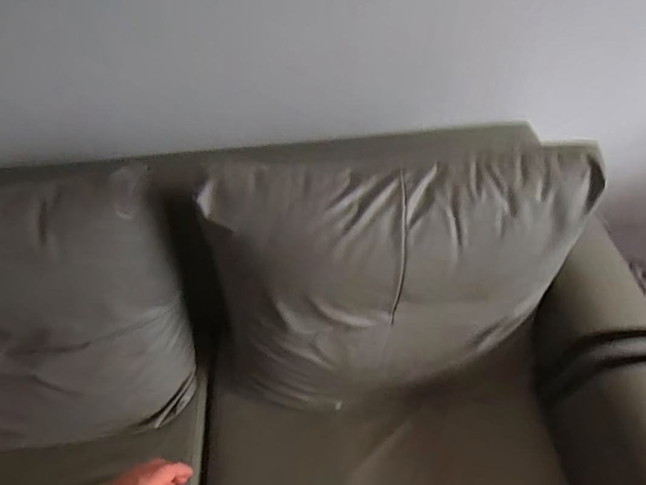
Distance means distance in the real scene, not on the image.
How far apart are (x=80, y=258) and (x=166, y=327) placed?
0.229m

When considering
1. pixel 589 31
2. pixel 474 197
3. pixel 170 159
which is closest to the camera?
pixel 474 197

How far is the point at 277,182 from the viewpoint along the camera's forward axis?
2.268 ft

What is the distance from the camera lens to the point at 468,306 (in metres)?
0.843

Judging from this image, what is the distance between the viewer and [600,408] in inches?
31.53

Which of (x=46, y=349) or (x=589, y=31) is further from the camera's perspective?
(x=589, y=31)

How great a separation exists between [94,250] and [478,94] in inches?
33.39

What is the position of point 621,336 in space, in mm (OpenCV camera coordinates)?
(547, 172, 839)

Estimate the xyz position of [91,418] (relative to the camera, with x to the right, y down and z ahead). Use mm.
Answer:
(-468, 356, 927)

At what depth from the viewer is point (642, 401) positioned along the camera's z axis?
744mm

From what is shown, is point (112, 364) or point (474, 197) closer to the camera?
point (474, 197)

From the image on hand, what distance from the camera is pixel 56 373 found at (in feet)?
2.869

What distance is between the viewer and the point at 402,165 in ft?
2.337

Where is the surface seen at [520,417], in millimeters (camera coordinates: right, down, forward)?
(363, 321, 842)

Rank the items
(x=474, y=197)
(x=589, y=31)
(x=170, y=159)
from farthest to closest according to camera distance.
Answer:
1. (x=589, y=31)
2. (x=170, y=159)
3. (x=474, y=197)

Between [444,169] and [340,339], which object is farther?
[340,339]

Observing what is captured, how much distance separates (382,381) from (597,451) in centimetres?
38.4

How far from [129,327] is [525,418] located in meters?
0.744

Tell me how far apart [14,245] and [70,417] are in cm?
43.1

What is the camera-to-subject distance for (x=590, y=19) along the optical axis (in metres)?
0.907

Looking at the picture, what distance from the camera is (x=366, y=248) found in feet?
2.316

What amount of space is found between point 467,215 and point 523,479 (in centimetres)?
48.2

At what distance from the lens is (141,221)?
759 millimetres
